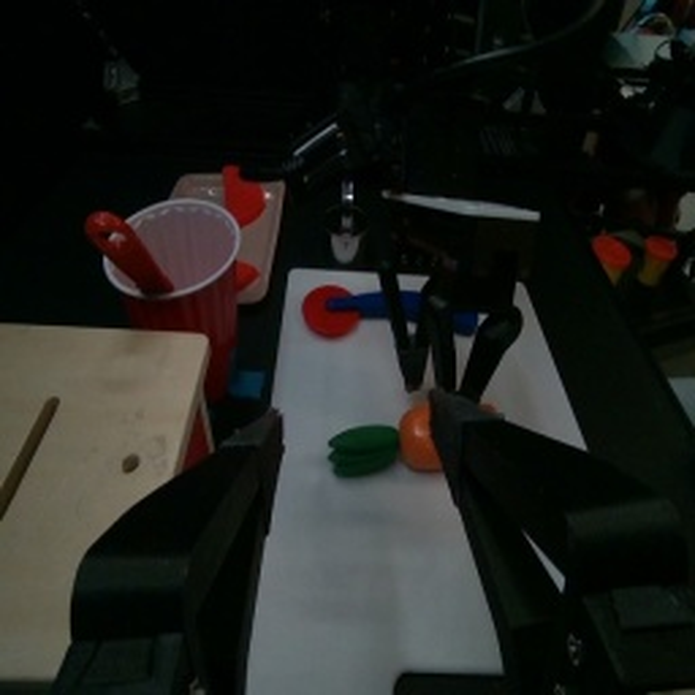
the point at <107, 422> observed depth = 22.6 cm
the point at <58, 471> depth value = 20.8 cm
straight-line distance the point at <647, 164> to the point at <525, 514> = 91.4 cm
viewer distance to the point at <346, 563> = 31.0 cm
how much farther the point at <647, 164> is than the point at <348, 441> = 42.7 cm
